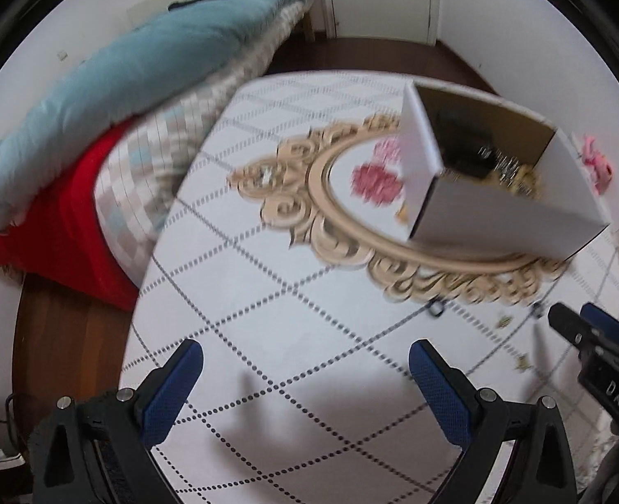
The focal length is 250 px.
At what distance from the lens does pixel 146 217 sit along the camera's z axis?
0.237m

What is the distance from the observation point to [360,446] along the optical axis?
0.394ft

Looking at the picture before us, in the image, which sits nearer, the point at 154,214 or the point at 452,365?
the point at 452,365

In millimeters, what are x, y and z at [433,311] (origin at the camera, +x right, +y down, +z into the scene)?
(85, 39, 153)

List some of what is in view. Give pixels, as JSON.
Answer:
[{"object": "blue duvet", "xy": [118, 87]}, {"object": "red sheet", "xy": [56, 235]}]

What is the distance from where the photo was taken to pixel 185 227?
8.22 inches

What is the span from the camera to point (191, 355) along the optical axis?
3.67 inches

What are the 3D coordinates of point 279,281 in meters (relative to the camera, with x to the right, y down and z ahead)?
(-0.021, 0.021, 0.176)

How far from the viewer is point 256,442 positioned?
0.416ft

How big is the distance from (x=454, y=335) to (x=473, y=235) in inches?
2.82

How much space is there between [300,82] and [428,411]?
40.0cm

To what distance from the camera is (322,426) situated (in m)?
0.129

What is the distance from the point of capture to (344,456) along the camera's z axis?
0.387 feet

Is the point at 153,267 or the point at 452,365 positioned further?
the point at 153,267

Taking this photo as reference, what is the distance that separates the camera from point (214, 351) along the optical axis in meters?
0.158

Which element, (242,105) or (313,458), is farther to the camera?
(242,105)

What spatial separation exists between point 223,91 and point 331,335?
411 mm

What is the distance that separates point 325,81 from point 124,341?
0.917 metres
